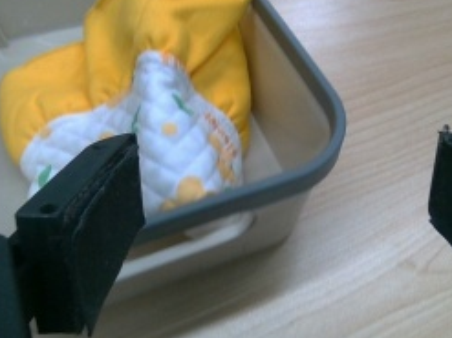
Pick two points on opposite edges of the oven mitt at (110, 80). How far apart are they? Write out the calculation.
Actual size ≈ 16.3 cm
Edge pixels: (2, 80), (247, 80)
Apparent size = 247 - 2 = 245 px
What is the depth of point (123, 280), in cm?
17.2
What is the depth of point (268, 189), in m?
0.15
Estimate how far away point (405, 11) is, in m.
0.39
